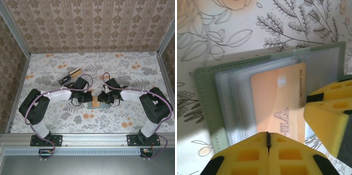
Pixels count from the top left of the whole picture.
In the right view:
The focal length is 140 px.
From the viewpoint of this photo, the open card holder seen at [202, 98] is 95 mm away.
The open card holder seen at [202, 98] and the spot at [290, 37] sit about 85 mm from each other.
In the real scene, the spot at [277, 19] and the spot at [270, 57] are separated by 30 mm, point to point.
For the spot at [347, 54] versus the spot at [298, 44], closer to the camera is the spot at [298, 44].
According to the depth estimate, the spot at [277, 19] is 111 mm from the camera.
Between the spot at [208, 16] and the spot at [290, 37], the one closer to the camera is the spot at [208, 16].
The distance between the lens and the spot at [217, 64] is 95 mm.
